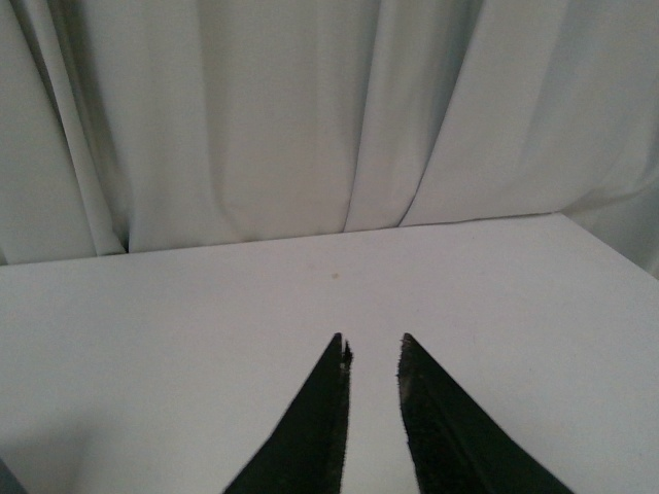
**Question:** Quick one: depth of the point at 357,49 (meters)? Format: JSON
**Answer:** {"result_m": 0.420}

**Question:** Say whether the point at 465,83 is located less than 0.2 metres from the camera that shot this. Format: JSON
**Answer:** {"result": false}

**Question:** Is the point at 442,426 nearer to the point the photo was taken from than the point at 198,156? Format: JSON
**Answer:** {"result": true}

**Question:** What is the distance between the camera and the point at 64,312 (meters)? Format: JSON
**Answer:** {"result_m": 0.437}

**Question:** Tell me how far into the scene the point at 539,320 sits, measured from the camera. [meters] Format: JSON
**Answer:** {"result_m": 0.448}

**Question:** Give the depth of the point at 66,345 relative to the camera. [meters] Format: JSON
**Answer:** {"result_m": 0.398}

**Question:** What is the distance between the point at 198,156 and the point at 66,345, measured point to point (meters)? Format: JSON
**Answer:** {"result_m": 0.234}

